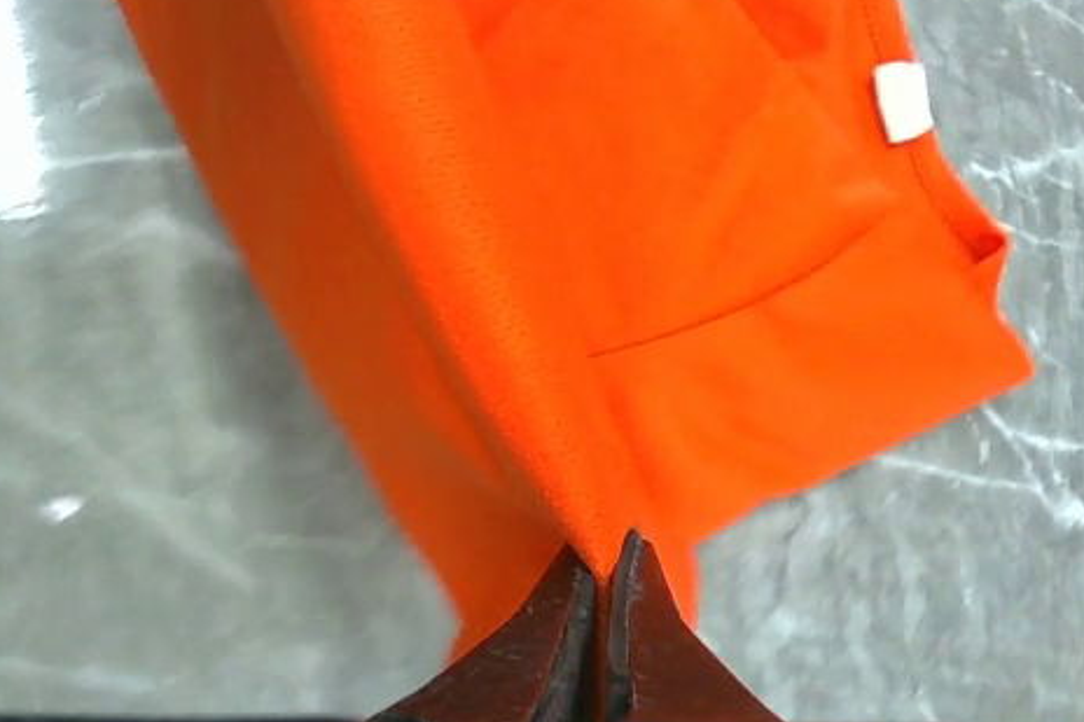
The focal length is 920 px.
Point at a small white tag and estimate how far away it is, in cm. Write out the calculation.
Pixel: (900, 89)
Opposite edges: (895, 63), (913, 136)
Size in the image = √((913 - 895)² + (136 - 63)²) = 75 px
Physical size ≈ 2.5 cm
Depth = focal length · physical size / size in the image = 920 · 2.5 / 75 = 30.7 cm
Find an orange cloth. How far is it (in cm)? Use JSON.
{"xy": [594, 251], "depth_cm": 27.7}
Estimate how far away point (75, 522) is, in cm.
25.2
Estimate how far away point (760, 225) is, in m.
0.299
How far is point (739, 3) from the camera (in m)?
0.294
